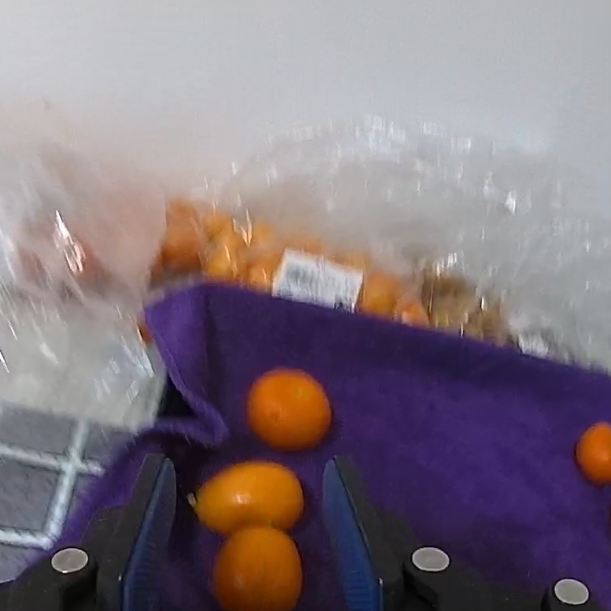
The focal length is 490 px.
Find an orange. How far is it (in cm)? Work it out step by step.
Pixel: (289, 411)
Edge pixels: (246, 409), (331, 409)
Size in pixels = 331 - 246 = 85 px
True size: about 4.0 cm
Depth = focal length * true size / size in pixels = 490 * 4.0 / 85 = 23.1 cm
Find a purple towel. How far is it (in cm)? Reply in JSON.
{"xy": [460, 436], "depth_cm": 26.5}
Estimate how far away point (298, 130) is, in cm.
37.3
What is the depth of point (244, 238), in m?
0.338
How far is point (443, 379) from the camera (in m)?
0.294
